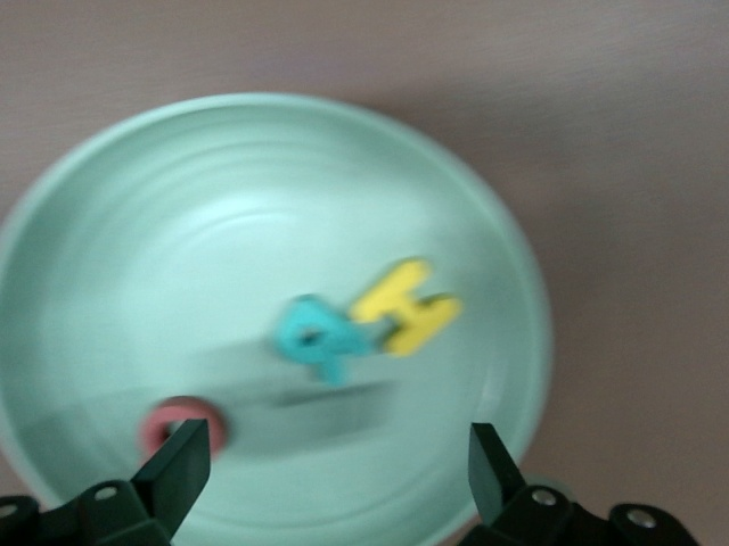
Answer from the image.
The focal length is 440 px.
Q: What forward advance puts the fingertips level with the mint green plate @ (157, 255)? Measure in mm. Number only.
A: 6
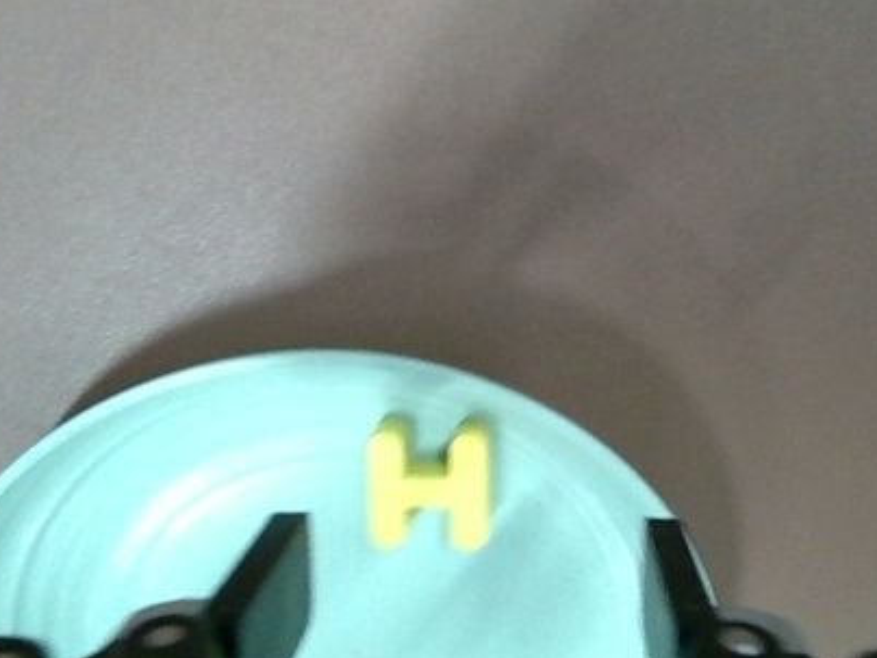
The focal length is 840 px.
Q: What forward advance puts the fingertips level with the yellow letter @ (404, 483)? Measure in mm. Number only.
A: 42
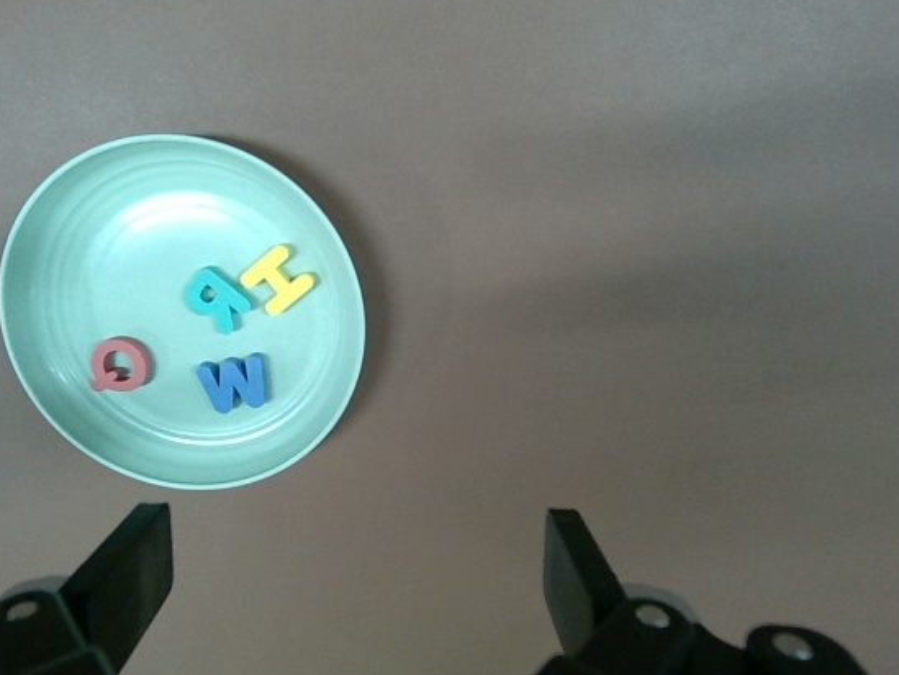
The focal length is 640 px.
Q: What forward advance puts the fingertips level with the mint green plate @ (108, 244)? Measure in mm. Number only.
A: 195
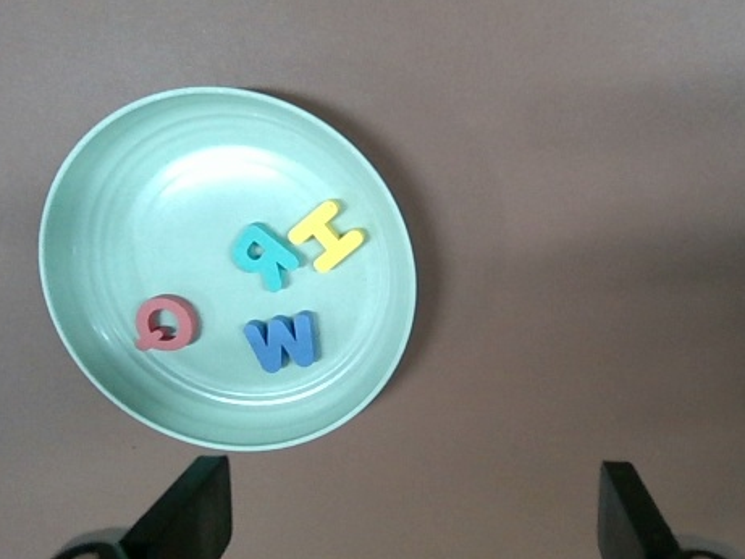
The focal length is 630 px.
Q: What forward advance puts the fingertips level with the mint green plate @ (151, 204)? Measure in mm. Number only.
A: 182
